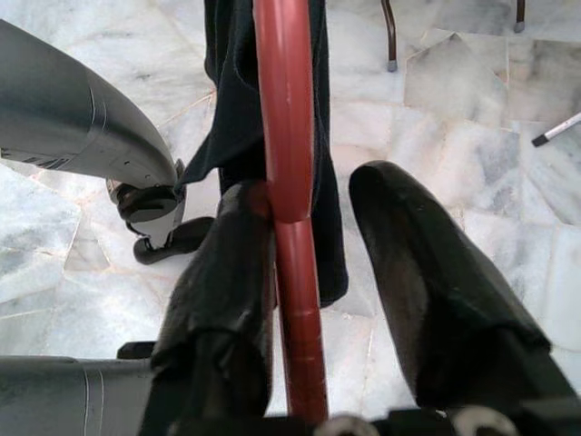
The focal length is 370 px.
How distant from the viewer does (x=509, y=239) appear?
88.3cm

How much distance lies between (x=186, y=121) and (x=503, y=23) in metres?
0.991

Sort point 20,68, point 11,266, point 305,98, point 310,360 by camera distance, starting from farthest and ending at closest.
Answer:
point 11,266 > point 20,68 > point 310,360 > point 305,98

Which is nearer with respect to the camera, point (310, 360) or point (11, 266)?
point (310, 360)

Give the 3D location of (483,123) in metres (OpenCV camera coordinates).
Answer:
(0.512, -0.245, 0.982)

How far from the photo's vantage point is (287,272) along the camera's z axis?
0.300 feet

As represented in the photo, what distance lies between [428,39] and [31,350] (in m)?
1.250

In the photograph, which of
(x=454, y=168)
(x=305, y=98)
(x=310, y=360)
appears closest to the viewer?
(x=305, y=98)

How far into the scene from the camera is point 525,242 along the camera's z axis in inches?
34.79

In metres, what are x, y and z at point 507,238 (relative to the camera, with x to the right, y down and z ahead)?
(0.517, 0.059, 0.884)

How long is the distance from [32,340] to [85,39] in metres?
0.791

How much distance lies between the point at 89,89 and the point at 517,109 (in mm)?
1075

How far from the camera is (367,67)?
40.20 inches

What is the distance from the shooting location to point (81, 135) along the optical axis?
300mm

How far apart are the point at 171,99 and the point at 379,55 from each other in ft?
1.930

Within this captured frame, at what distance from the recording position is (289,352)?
9.9 cm

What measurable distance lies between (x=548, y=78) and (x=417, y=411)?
1.292 m

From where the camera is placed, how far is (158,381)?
6.7 centimetres

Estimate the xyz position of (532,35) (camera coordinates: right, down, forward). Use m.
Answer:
(0.722, -0.538, 1.103)

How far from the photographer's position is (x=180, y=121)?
3.055 ft

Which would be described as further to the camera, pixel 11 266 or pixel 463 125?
pixel 463 125

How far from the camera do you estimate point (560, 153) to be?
3.187ft

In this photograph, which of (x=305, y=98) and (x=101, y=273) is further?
(x=101, y=273)
